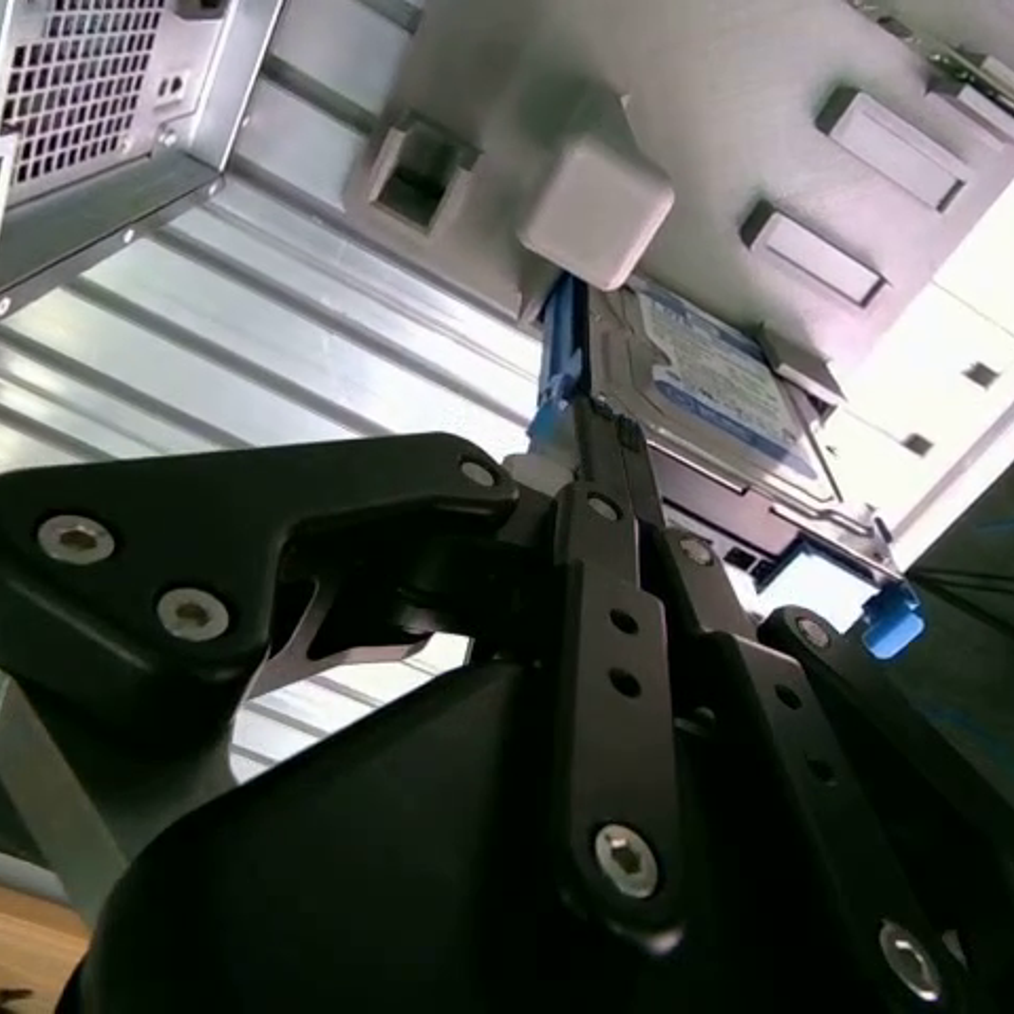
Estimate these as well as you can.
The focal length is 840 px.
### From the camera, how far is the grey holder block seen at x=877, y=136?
29.6 cm

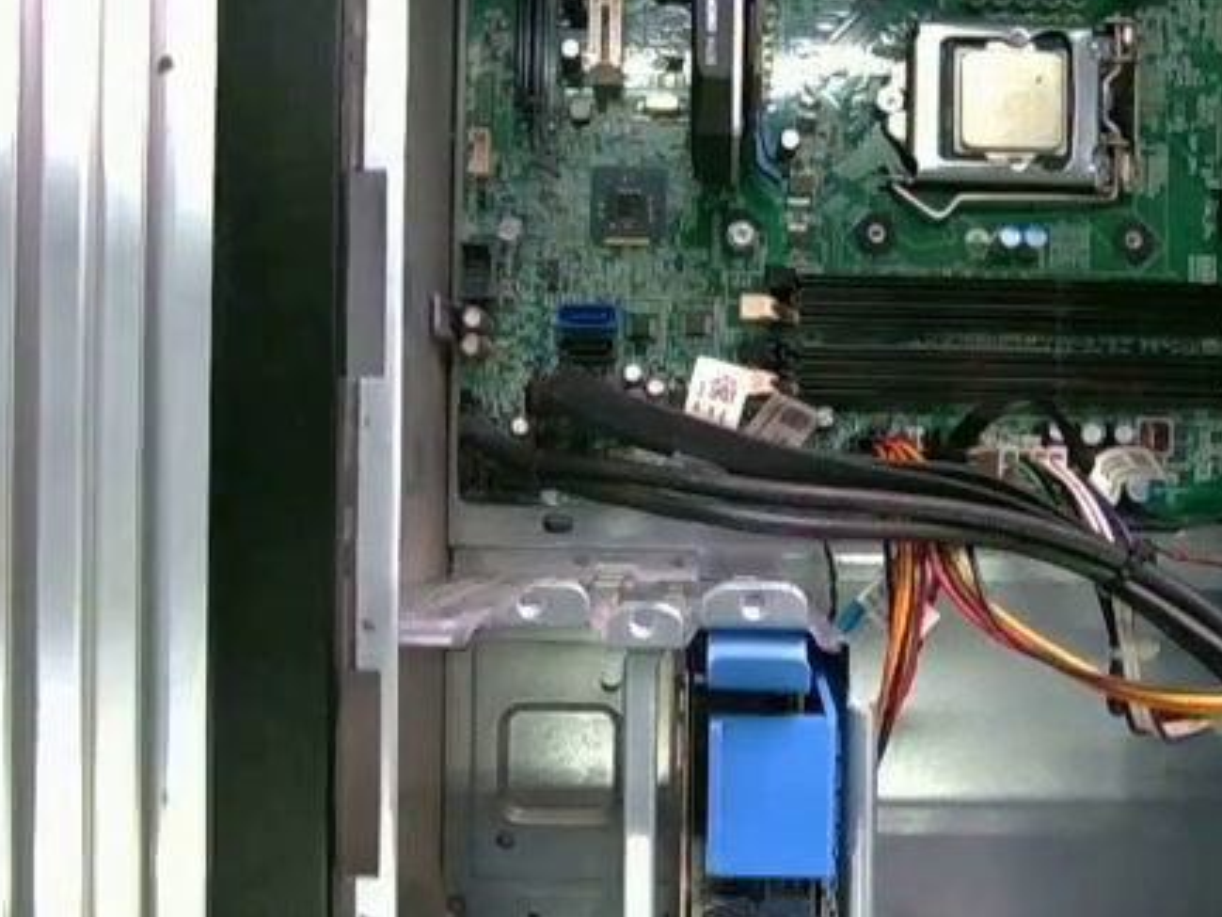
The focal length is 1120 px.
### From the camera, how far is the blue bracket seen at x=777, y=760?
18.3 cm

